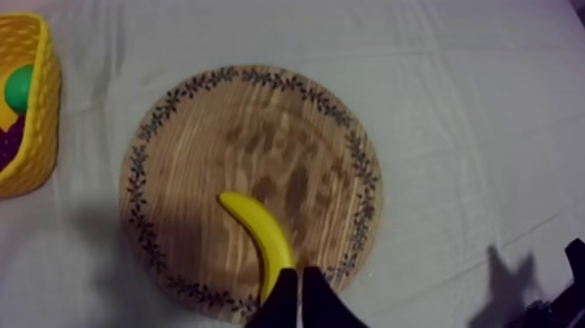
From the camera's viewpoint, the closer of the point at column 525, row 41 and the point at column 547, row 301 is the point at column 547, row 301.
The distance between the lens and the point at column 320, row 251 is 410 mm.
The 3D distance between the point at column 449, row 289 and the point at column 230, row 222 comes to 327 mm.
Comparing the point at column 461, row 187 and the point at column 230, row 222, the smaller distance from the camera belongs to the point at column 230, row 222.
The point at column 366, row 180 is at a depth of 442 mm.
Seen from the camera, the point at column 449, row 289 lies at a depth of 433 mm.
